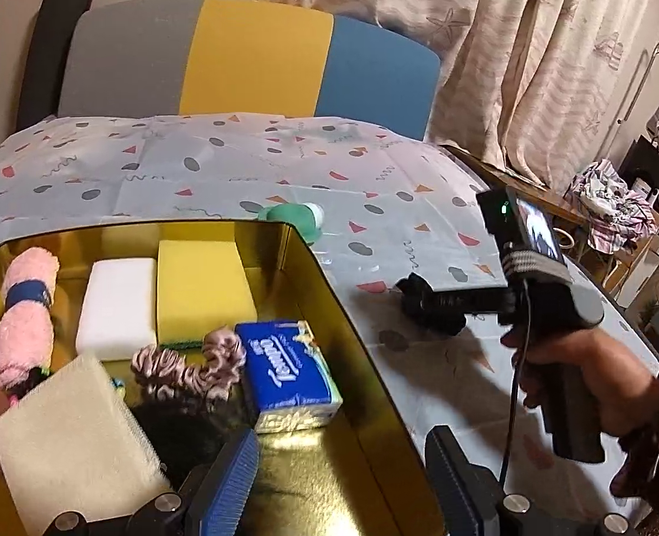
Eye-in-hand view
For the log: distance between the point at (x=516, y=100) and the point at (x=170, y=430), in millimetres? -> 1425 mm
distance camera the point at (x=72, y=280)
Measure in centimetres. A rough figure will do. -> 27 cm
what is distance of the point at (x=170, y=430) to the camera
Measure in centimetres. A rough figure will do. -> 16 cm
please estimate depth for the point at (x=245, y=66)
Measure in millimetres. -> 880 mm
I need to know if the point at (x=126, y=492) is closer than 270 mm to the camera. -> Yes
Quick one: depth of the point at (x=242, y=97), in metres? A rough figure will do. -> 0.92 m
